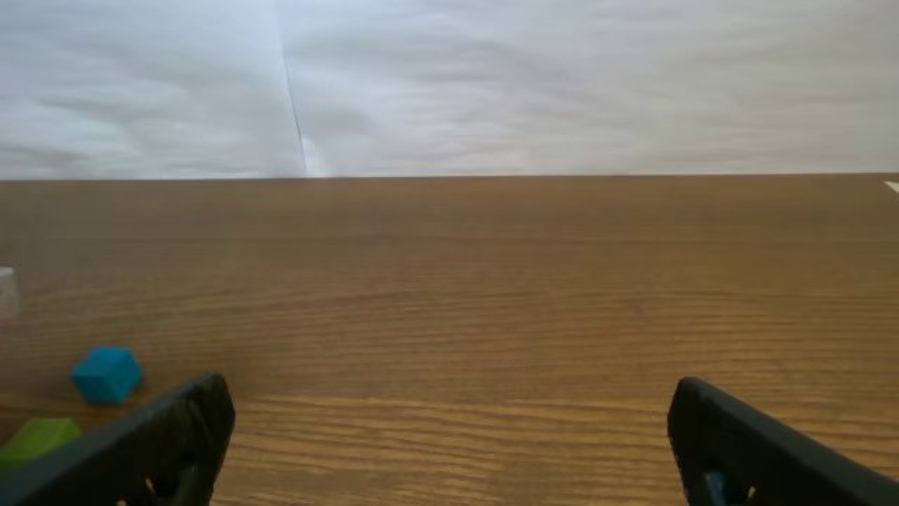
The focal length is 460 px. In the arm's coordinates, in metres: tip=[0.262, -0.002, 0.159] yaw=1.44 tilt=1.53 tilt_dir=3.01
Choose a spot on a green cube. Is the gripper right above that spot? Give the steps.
Green cube: at (41, 439)
Where the gripper would land: below the picture
Offset right in the picture ≈ -0.241 m
Offset up in the picture ≈ 0.099 m
Picture right, in the arm's axes = (cos(yaw), sin(yaw)) = (cos(1.44), sin(1.44)) = (0.130, 0.991)
Picture up, in the arm's axes = (-sin(yaw), cos(yaw)) = (-0.991, 0.130)
Move = offset right × picture right + offset up × picture up = -0.241 × (0.130, 0.991) + 0.099 × (-0.991, 0.130) = (-0.129, -0.226) m
New position = tip + move = (0.262, -0.002) + (-0.129, -0.226) = (0.133, -0.228) m
Distance to move = √((-0.129)² + (-0.226)²) = 0.260 m
Lined up (within 0.02 m)? 0.260 ≥ 0.02, so no
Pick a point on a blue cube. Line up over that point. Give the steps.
Blue cube: at (107, 375)
Where the gripper would land: below the picture
Offset right in the picture ≈ -0.239 m
Offset up in the picture ≈ 0.150 m
Picture right, in the arm's axes = (cos(yaw), sin(yaw)) = (cos(1.44), sin(1.44)) = (0.130, 0.991)
Picture up, in the arm's axes = (-sin(yaw), cos(yaw)) = (-0.991, 0.130)
Move = offset right × picture right + offset up × picture up = -0.239 × (0.130, 0.991) + 0.150 × (-0.991, 0.130) = (-0.180, -0.217) m
New position = tip + move = (0.262, -0.002) + (-0.180, -0.217) = (0.082, -0.219) m
Distance to move = √((-0.180)² + (-0.217)²) = 0.282 m
Already lined up (within 0.02 m)? 0.282 ≥ 0.02, so no
